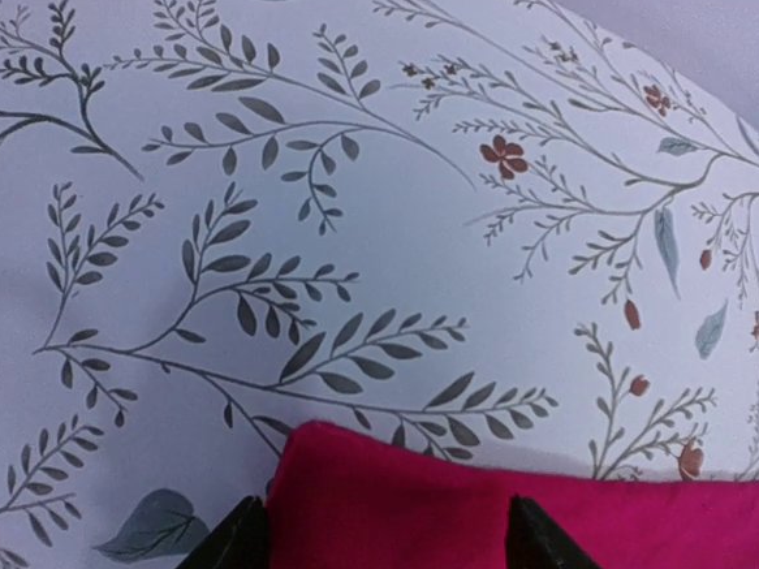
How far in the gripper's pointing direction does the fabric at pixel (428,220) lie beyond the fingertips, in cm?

The fabric at pixel (428,220) is 5.3 cm ahead.

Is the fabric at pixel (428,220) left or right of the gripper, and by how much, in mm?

Close to 11 mm right.

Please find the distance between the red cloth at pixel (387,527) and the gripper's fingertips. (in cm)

The fingertips are 1.0 cm from the red cloth at pixel (387,527).

